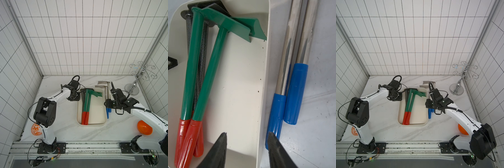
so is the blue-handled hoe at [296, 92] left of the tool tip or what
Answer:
no
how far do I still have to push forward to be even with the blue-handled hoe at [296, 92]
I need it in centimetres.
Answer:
9.3 centimetres
